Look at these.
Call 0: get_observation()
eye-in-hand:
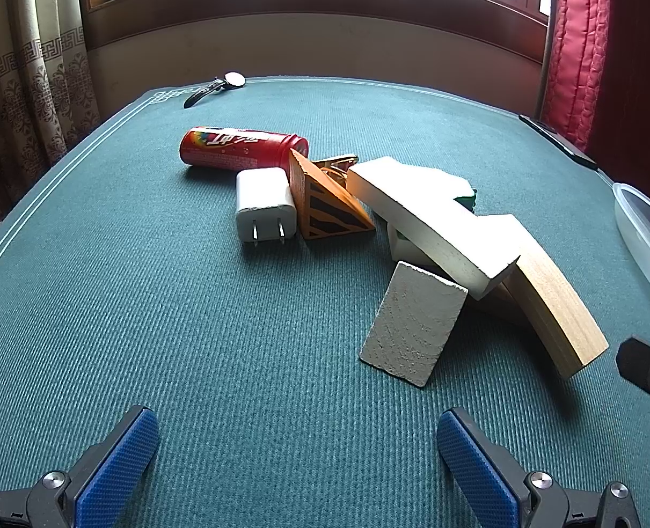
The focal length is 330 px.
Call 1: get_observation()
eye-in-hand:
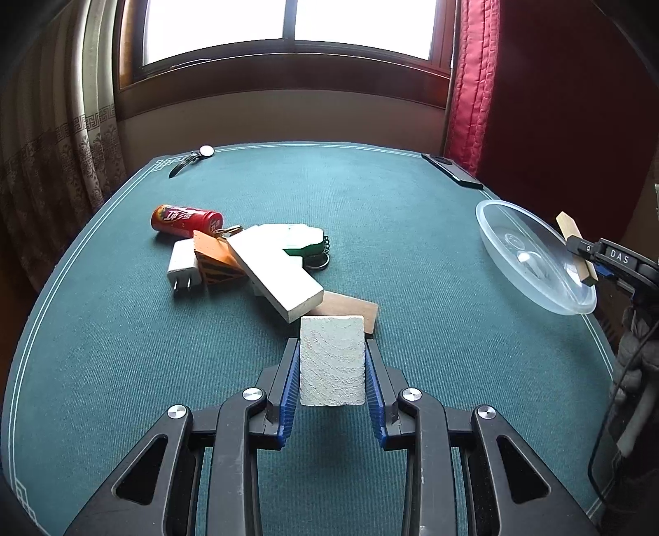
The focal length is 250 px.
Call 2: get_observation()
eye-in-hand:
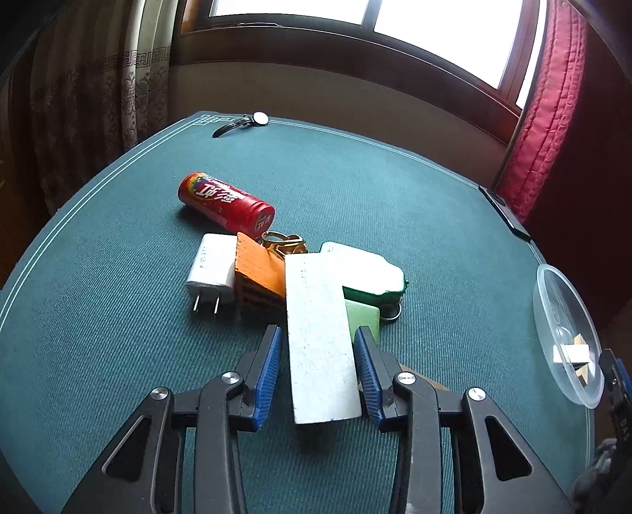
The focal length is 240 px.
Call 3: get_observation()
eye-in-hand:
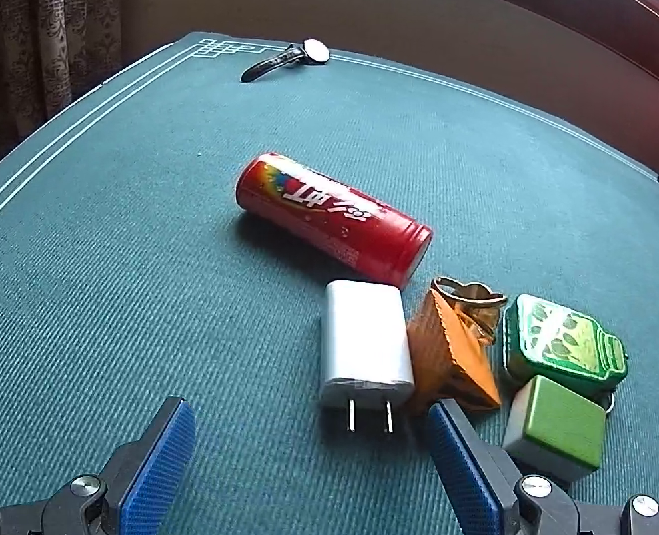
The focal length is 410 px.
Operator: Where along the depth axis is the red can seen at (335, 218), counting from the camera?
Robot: 17.4 cm or so.
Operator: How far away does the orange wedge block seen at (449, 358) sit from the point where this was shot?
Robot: Its depth is about 11.7 cm.
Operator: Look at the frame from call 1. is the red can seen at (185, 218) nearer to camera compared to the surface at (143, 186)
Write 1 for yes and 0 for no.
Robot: 1
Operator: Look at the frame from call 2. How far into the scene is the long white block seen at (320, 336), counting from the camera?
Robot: Estimated at 10.7 cm.
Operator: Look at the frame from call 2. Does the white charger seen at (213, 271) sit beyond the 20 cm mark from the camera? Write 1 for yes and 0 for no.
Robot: 0
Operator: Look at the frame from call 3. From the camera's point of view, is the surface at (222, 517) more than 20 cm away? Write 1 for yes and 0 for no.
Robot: 0
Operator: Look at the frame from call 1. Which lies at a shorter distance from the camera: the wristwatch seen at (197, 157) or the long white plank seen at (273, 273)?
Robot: the long white plank
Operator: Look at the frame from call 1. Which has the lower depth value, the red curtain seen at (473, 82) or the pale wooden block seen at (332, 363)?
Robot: The pale wooden block is closest.
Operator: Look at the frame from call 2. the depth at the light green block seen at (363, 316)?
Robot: Estimated at 13.9 cm.
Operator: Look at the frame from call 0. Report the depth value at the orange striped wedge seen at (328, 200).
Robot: Approximately 15.9 cm.
